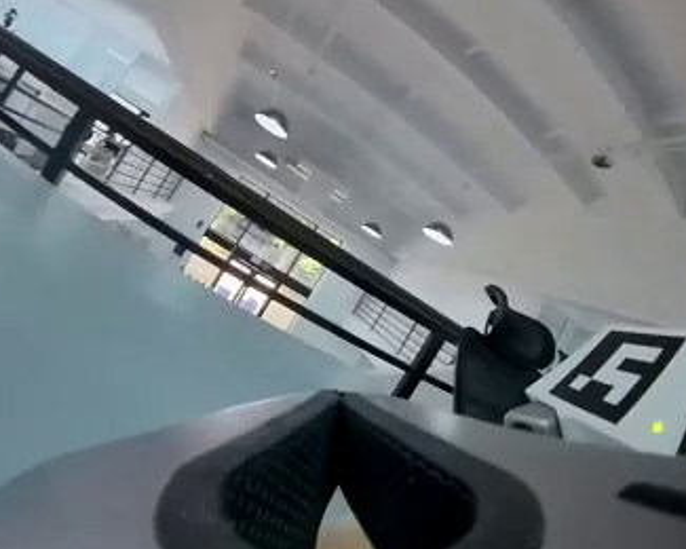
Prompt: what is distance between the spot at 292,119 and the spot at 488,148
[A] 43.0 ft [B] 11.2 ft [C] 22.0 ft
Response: B

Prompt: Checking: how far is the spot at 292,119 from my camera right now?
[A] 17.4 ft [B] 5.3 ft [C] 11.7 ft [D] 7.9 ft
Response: A

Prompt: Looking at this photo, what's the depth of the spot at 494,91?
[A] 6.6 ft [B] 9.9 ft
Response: B

